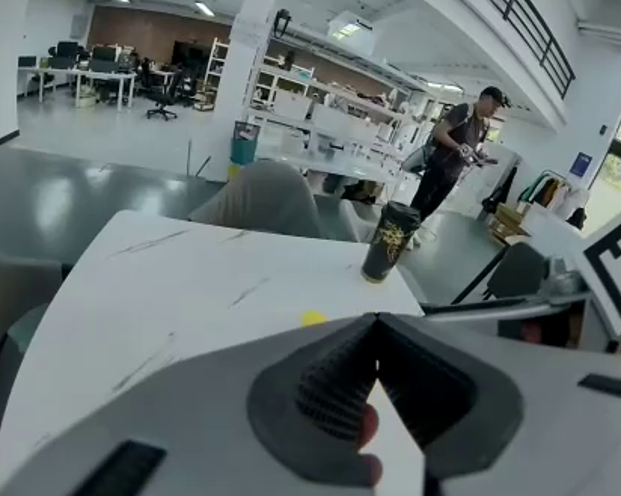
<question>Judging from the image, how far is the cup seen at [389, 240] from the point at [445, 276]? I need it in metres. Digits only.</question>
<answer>1.977</answer>
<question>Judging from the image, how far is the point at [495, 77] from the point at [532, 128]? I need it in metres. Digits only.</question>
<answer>1.780</answer>
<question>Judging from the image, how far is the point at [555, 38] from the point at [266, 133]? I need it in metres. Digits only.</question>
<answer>4.879</answer>
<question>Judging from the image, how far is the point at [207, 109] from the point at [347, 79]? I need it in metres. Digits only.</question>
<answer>4.015</answer>
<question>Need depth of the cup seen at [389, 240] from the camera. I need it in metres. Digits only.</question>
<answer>0.448</answer>
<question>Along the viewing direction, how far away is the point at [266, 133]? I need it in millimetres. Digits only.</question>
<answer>2537</answer>
